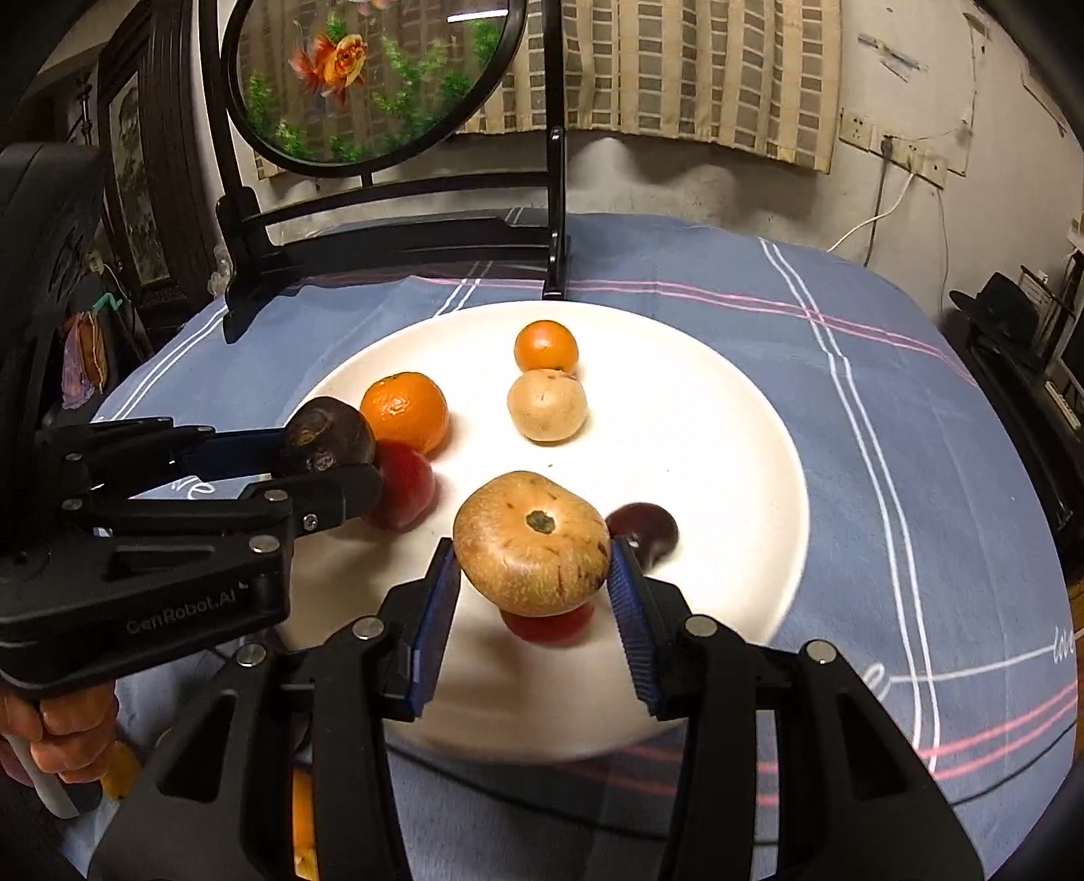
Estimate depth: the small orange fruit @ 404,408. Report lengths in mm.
187mm.
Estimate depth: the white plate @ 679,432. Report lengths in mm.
210mm.
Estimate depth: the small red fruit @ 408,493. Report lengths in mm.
166mm.
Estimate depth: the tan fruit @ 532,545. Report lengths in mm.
104mm.
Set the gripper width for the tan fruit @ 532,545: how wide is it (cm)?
4.4cm.
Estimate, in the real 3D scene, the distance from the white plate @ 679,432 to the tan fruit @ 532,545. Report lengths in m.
0.134m.
